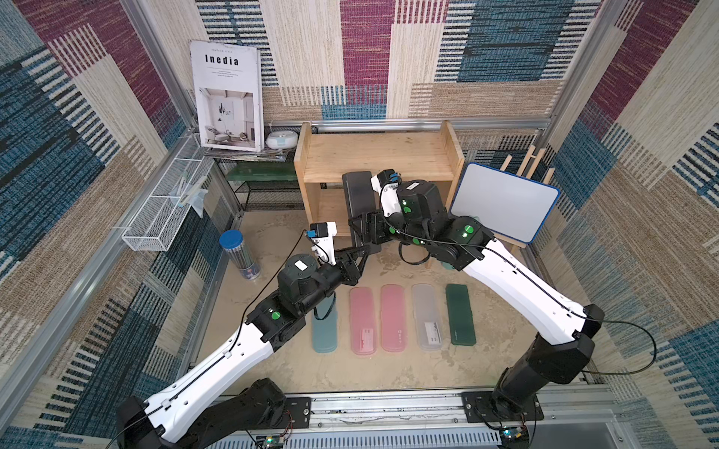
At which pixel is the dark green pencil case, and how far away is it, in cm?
(461, 314), 91.7 cm
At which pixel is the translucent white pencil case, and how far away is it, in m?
(428, 321), 0.896 m
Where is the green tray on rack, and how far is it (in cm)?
(242, 171), 101.0 cm
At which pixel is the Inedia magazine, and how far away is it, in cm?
(229, 76), 77.2 cm
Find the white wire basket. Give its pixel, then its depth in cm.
(156, 225), 72.0 cm
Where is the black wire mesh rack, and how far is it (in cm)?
(252, 195), 119.5 cm
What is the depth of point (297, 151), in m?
0.686
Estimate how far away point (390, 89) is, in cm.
88.4
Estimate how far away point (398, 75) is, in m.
0.855
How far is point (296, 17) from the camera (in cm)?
73.1
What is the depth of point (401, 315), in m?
0.922
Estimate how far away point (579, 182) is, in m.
0.865
